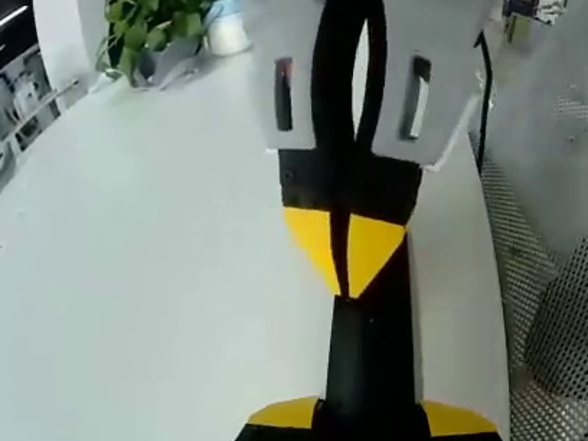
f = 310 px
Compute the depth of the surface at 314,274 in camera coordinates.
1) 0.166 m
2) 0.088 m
1
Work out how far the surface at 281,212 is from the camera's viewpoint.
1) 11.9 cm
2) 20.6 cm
2
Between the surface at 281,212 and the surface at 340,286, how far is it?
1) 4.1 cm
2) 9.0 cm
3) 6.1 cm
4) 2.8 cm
2
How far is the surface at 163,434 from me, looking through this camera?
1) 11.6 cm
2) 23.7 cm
1
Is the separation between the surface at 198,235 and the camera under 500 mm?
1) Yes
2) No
1
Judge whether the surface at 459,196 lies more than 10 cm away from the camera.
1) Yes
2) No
1
